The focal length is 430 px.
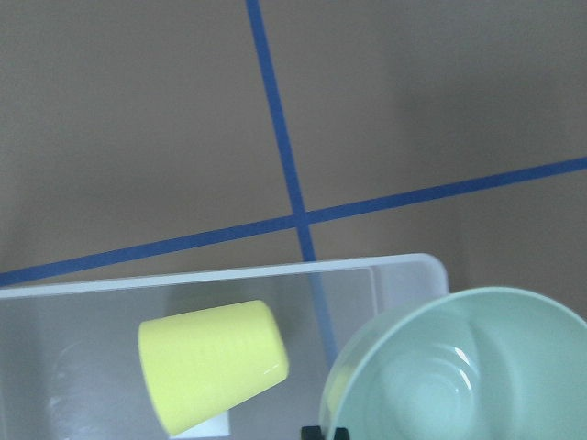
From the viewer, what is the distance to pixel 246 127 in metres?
0.330

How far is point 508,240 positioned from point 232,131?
236 mm

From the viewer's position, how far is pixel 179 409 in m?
0.250

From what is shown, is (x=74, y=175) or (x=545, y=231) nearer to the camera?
(x=74, y=175)

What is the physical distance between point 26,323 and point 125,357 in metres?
0.077

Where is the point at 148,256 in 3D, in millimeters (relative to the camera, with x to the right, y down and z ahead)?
(-110, 26, 324)

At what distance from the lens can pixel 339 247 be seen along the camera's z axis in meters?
0.334

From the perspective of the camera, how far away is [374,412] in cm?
21.3

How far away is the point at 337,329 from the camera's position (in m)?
0.332

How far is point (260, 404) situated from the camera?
12.87 inches

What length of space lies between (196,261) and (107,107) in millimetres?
135

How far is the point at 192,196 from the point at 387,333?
0.204 metres

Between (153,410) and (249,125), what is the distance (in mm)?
229

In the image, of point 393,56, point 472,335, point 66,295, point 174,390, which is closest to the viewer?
point 472,335

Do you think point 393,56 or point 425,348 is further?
point 393,56

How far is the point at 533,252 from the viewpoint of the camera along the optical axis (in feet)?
1.129

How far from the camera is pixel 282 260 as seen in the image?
331 millimetres

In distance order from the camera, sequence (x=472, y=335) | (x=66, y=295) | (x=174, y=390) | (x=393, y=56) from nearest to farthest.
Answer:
(x=472, y=335) < (x=174, y=390) < (x=66, y=295) < (x=393, y=56)

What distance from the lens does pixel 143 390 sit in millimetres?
321

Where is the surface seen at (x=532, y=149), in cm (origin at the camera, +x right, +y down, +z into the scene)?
(19.3, -5.9, 34.5)

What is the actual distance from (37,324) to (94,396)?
2.72 inches

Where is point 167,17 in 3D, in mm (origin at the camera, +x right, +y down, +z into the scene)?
(-97, -157, 327)

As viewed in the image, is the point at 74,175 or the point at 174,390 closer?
the point at 174,390
